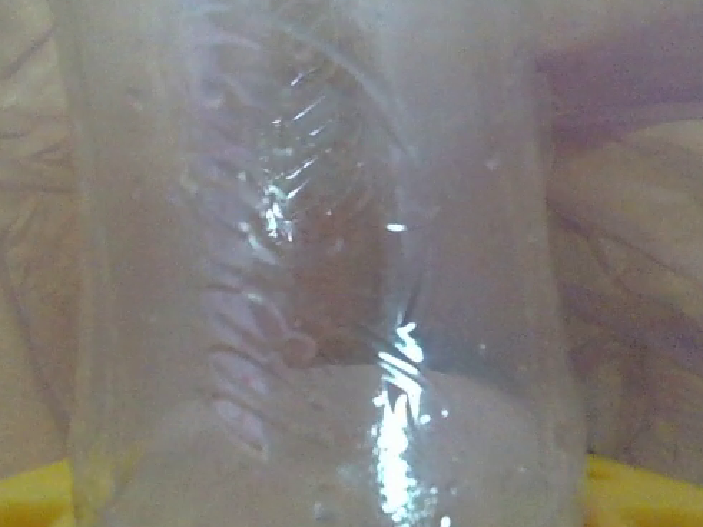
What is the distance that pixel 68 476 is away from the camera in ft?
0.251

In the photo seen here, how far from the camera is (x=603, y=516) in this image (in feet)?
0.228

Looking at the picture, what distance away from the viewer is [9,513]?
71 mm

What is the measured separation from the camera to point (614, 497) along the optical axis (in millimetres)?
72

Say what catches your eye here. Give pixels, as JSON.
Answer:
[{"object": "crumpled liner bag", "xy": [682, 275]}, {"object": "clear bottle", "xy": [325, 275]}]
